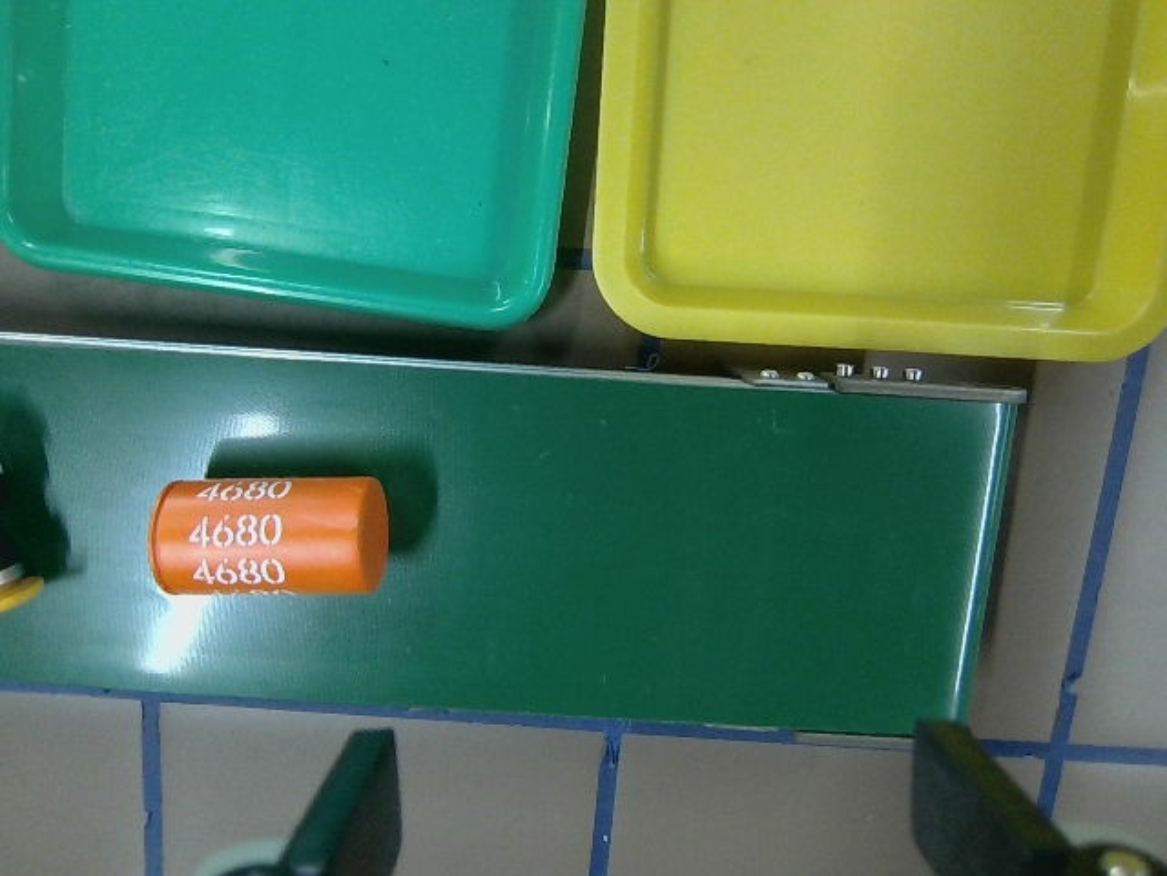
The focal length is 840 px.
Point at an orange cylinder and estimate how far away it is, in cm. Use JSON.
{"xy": [248, 533], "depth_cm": 32.3}
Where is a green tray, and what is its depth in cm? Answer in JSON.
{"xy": [358, 156], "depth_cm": 38.9}
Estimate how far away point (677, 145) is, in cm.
38.8
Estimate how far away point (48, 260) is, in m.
0.374
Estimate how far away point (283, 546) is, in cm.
32.3
